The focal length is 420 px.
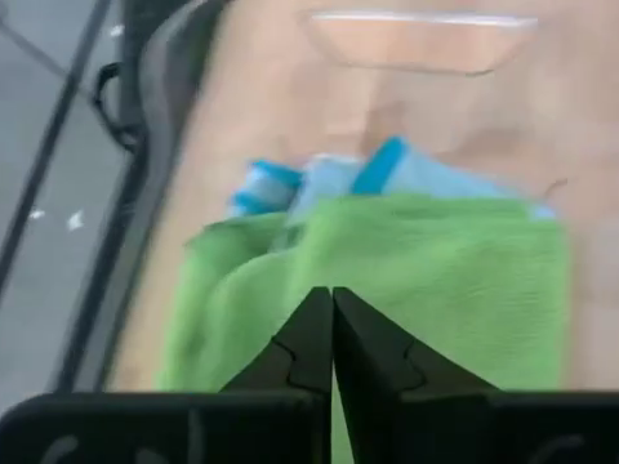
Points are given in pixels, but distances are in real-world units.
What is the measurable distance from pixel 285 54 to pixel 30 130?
1.65 metres

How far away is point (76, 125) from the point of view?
4.801 ft

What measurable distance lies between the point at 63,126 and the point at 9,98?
327mm

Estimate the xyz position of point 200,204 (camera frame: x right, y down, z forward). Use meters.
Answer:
(-0.064, -0.016, 0.242)

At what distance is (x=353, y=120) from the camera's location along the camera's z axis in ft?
0.76

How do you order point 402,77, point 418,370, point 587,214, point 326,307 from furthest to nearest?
point 402,77
point 587,214
point 326,307
point 418,370

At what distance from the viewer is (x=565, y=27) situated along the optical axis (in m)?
0.22

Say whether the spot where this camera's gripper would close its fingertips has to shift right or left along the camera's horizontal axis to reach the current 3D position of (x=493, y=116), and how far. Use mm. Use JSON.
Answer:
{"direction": "right", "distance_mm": 87}

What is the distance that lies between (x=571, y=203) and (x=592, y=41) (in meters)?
0.09

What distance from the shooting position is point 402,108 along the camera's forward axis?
0.23 meters

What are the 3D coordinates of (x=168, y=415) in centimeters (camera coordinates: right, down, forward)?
(-1.2, 1.5, 3.4)

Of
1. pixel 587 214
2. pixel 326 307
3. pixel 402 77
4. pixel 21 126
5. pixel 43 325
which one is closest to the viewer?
pixel 326 307

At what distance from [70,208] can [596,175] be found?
59.82 inches

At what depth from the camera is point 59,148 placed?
1.46m

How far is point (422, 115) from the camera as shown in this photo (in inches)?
8.78

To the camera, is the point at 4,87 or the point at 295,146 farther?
the point at 4,87

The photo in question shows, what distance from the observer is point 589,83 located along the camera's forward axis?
0.21 m

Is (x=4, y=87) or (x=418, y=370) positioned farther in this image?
(x=4, y=87)

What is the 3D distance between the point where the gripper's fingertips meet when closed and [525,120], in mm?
161

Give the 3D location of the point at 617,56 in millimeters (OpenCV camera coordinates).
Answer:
(149, -85, 207)

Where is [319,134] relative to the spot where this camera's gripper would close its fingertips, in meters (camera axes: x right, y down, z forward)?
(-0.001, -0.074, 0.125)

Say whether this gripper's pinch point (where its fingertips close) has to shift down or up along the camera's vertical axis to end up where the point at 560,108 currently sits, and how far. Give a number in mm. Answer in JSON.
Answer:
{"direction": "up", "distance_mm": 80}

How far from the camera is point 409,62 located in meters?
0.23

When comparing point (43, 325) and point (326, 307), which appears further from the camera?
point (43, 325)

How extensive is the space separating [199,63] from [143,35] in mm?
40

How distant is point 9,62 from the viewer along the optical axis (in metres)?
1.62

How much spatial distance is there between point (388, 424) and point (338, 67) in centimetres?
21.8
